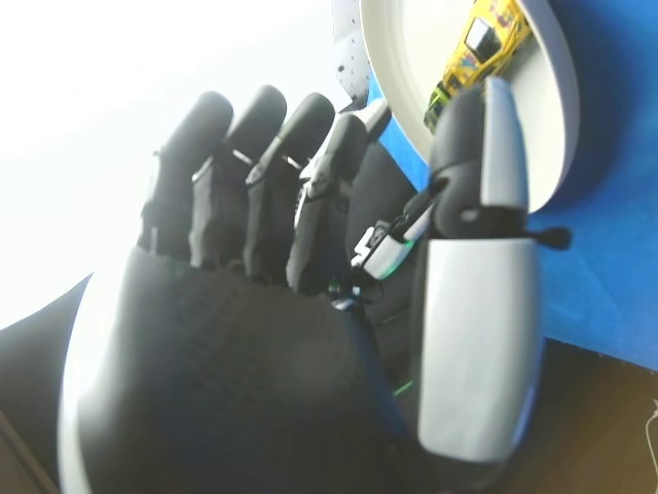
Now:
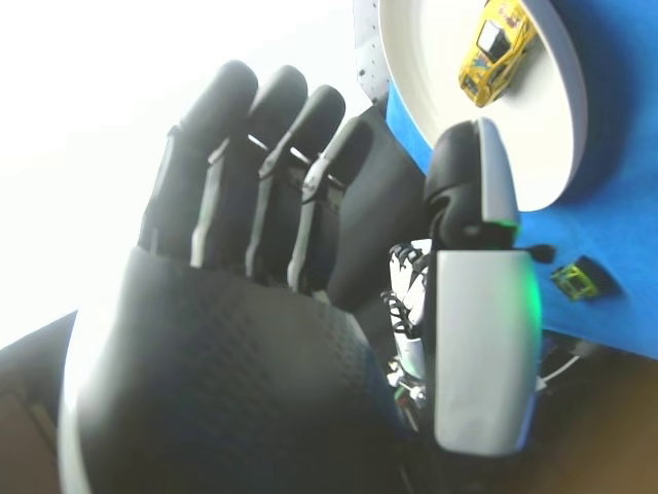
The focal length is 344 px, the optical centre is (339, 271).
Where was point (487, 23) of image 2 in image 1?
[477, 20]
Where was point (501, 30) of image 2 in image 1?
[491, 28]
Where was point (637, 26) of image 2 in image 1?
[635, 26]
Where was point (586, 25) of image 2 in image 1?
[580, 24]
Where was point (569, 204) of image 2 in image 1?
[558, 209]
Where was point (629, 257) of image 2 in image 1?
[618, 261]
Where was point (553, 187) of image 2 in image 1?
[544, 192]
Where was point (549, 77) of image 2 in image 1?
[540, 78]
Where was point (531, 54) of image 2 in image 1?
[520, 56]
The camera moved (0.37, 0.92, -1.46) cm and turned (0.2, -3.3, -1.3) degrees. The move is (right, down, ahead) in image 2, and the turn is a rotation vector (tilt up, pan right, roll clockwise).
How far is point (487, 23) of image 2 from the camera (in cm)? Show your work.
Same point in image 1: (477, 20)
Lens distortion: too large to triangulate
Estimated depth ≈ 21.5 cm
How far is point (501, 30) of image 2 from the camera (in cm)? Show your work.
Same point in image 1: (491, 28)
Lens distortion: too large to triangulate
Estimated depth ≈ 21.2 cm
